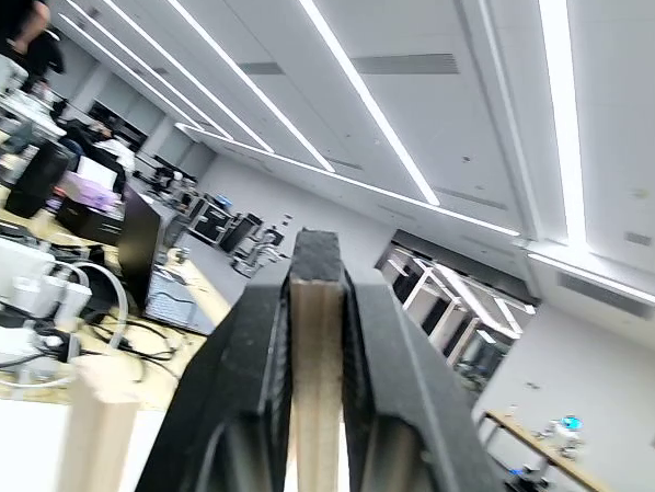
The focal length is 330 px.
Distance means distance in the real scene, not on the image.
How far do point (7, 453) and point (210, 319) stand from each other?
2.244 feet

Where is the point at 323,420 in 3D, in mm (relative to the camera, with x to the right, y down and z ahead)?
(-1, 47, 88)

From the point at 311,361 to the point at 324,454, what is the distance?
1.29 inches

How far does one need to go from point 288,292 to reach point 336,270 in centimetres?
1.3

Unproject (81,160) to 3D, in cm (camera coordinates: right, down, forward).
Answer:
(-74.1, -25.6, 99.1)

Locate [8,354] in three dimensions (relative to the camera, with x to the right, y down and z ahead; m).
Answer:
(-0.386, 0.132, 0.383)

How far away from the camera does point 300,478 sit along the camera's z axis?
0.316ft

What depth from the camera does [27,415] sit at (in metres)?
0.343

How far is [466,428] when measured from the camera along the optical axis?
50 millimetres

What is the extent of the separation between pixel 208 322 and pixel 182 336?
17.5 cm

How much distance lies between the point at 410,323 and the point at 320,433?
1.80 inches

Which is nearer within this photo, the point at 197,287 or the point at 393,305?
the point at 393,305

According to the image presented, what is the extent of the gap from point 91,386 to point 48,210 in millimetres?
1165

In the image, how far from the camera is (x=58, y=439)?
0.341 meters

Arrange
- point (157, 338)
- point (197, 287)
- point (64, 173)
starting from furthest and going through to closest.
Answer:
1. point (197, 287)
2. point (64, 173)
3. point (157, 338)

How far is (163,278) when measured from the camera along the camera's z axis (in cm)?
105.2

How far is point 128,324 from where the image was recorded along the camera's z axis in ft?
2.205

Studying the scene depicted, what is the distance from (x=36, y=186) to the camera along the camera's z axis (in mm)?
861

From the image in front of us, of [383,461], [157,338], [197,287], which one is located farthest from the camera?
[197,287]

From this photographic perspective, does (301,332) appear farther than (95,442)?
No

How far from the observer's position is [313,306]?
0.077 metres

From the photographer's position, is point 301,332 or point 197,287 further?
point 197,287

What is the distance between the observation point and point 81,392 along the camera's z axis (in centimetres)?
13.6
